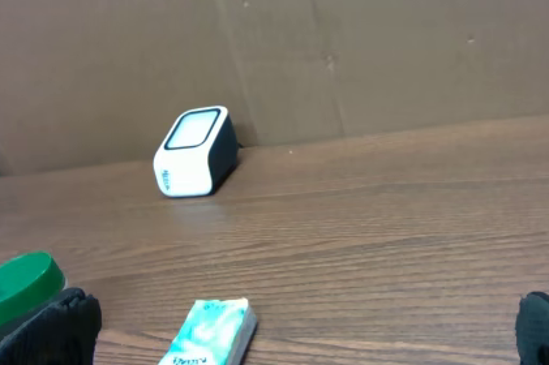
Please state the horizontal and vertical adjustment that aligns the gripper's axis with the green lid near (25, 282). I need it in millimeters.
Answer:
Left by 231 millimeters, down by 156 millimeters.
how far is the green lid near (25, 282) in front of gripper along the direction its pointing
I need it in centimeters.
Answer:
About 18.7 centimeters.
